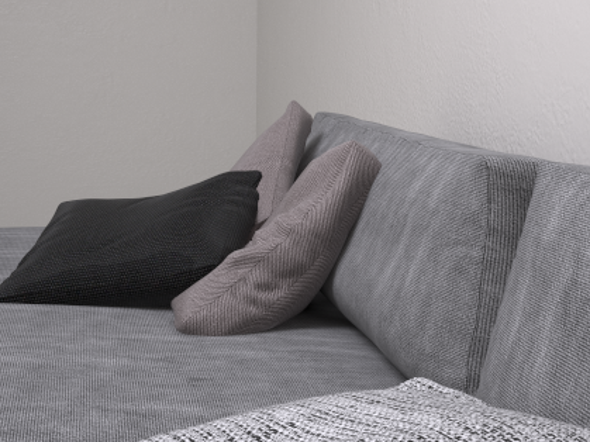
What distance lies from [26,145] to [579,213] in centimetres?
501

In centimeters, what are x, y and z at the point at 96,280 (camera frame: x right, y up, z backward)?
(-32, -9, -211)

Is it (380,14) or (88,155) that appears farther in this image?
(88,155)

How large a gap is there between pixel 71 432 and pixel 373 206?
0.62 metres

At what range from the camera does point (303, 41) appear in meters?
4.73

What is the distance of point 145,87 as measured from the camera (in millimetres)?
6031

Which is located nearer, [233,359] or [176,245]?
[233,359]

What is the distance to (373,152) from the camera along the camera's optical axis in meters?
2.08

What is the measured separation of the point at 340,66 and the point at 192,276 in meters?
2.07

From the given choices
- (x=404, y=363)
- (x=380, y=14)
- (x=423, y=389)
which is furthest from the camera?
(x=380, y=14)

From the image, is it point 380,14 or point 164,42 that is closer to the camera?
point 380,14

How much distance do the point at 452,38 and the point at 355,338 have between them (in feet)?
3.34

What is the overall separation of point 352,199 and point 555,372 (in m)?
0.87

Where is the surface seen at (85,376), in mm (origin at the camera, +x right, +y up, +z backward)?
(-268, -199, -1692)

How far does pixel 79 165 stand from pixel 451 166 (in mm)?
4634

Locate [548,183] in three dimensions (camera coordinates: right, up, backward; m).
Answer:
(0.27, 0.04, -1.34)

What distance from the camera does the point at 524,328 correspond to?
4.03 feet

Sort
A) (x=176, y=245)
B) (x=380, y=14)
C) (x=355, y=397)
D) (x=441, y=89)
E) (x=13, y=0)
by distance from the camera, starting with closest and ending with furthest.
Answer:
(x=355, y=397) < (x=176, y=245) < (x=441, y=89) < (x=380, y=14) < (x=13, y=0)

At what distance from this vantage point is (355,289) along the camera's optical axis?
6.00 feet

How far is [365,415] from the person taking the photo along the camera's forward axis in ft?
2.78

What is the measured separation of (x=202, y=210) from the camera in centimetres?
220

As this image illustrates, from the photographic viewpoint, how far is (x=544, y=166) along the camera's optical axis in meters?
1.38

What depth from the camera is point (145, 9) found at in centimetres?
598
